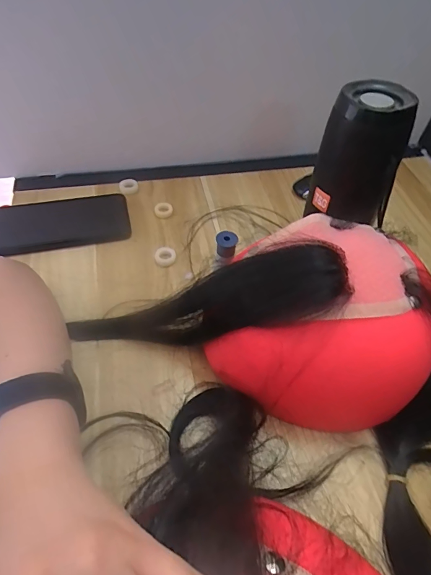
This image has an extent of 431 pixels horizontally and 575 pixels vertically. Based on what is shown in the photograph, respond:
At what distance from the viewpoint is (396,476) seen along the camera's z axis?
27.8cm

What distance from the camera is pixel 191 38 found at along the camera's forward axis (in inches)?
10.93

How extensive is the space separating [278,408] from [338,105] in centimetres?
24.9

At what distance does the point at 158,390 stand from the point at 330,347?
0.156 meters

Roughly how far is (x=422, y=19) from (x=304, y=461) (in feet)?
1.603

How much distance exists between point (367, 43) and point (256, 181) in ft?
0.638

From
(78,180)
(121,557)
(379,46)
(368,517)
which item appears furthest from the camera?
(78,180)

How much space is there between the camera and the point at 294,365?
251mm

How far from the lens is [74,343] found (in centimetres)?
34.6

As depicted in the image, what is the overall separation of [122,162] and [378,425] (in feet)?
1.516

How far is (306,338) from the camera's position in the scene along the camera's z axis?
9.61 inches

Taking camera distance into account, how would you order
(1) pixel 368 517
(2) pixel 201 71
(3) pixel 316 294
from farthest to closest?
(2) pixel 201 71 > (1) pixel 368 517 > (3) pixel 316 294

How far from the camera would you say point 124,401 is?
31.3cm

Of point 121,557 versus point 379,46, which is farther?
point 379,46

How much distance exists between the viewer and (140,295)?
37.6 centimetres

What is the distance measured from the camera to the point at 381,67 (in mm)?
449

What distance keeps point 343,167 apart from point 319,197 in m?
0.038

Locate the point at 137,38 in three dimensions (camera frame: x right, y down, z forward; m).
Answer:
(-0.054, -0.171, 0.253)

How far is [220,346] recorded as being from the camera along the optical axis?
0.290 meters

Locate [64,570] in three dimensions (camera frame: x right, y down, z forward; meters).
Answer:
(-0.053, 0.099, 0.129)

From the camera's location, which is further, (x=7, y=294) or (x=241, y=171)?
(x=241, y=171)

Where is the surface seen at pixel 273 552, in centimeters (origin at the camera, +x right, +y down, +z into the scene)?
(2.6, 12.1, 16.8)

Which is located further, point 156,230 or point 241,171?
point 241,171
